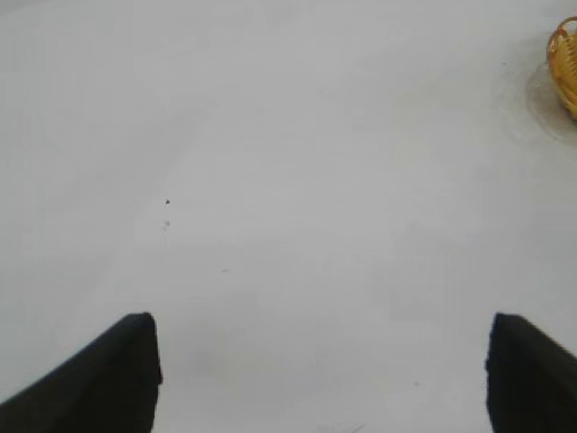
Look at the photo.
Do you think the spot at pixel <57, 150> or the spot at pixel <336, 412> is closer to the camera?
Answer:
spot at pixel <336, 412>
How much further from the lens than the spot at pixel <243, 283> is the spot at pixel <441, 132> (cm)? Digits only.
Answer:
6.5
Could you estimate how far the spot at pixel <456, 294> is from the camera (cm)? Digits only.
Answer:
35.6
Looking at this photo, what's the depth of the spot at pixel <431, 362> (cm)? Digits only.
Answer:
33.2
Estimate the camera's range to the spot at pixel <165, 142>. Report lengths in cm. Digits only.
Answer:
45.8
